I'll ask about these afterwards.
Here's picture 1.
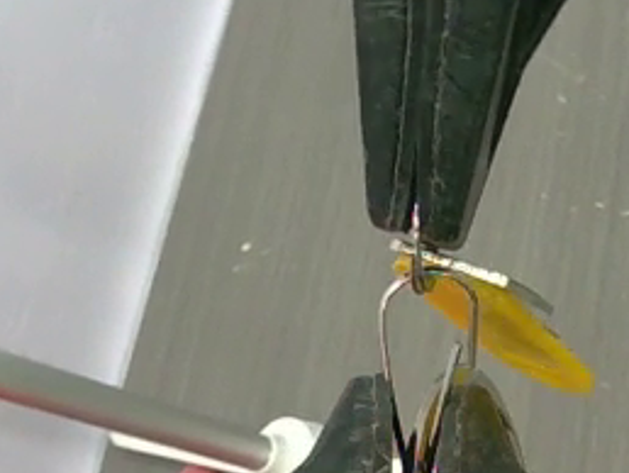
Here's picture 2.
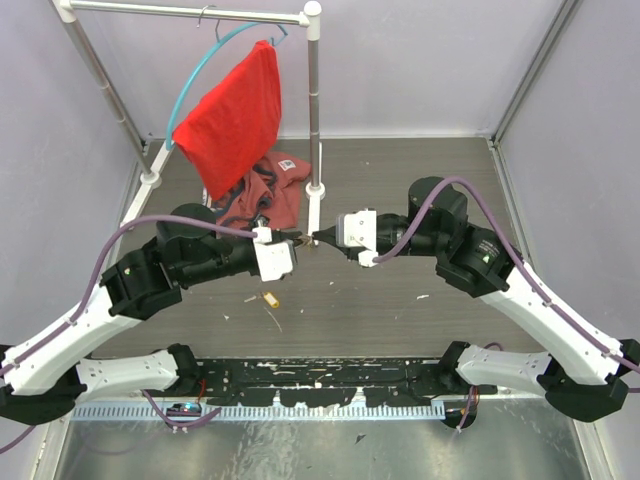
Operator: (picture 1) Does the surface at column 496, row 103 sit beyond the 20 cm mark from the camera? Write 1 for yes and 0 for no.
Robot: 0
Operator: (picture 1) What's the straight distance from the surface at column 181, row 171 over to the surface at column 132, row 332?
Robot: approx. 14.8 cm
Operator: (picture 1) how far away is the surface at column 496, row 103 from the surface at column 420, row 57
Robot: approx. 1.2 cm
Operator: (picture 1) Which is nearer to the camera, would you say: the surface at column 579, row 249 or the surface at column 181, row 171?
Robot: the surface at column 579, row 249
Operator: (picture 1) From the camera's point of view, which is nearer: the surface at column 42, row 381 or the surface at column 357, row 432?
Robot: the surface at column 357, row 432
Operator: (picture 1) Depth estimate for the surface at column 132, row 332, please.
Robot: approx. 82.5 cm
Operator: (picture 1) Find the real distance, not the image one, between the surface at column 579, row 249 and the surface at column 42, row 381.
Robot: approx. 31.0 cm
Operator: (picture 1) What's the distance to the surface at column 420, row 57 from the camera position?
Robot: approx. 11.4 cm
